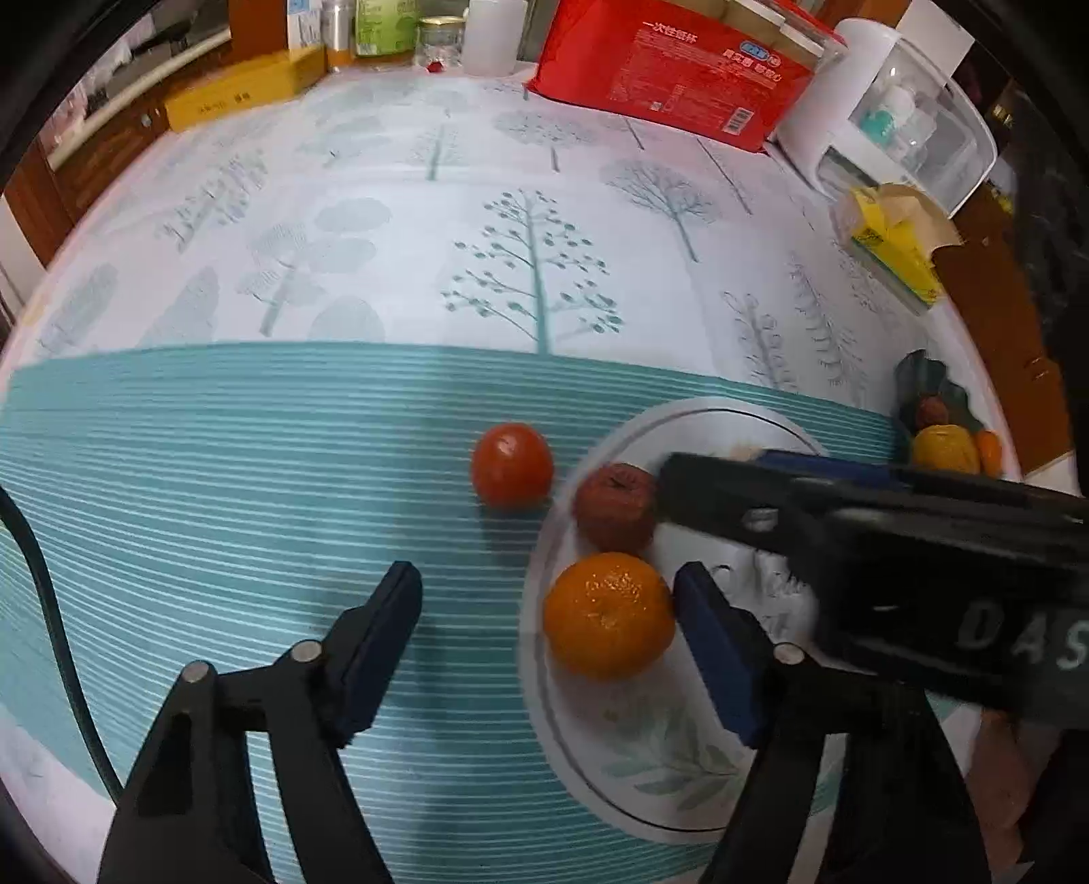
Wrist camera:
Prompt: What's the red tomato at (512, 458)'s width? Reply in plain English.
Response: It's about 1.0 inches across.

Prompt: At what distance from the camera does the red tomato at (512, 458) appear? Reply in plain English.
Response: Around 5.0 inches.

